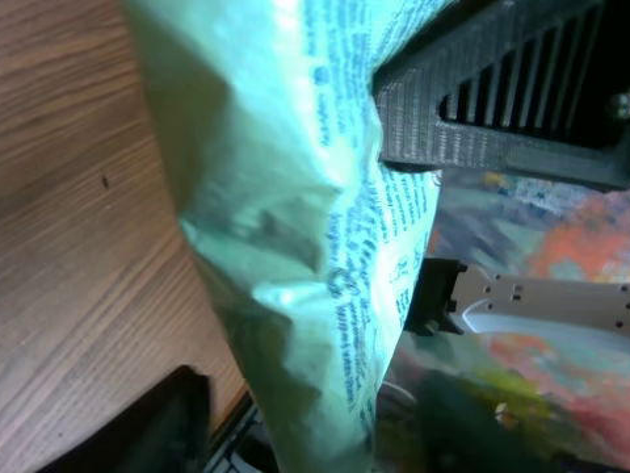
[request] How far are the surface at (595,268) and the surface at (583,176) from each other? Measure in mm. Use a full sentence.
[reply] The vector from the surface at (595,268) to the surface at (583,176) has a length of 942 mm.
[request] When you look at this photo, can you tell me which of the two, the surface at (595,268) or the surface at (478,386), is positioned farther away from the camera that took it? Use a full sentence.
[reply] Of the surface at (595,268) and the surface at (478,386), the one farther from the camera is the surface at (478,386).
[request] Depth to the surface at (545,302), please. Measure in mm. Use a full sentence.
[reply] The photo places the surface at (545,302) at a depth of 403 mm.
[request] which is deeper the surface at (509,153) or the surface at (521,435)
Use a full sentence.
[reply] Between the surface at (509,153) and the surface at (521,435), the greater distance from the camera belongs to the surface at (521,435).
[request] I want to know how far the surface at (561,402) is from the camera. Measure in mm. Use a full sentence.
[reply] In camera coordinates, the surface at (561,402) has a depth of 1158 mm.
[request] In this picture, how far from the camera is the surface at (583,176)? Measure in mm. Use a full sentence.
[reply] Seen from the camera, the surface at (583,176) lies at a depth of 99 mm.
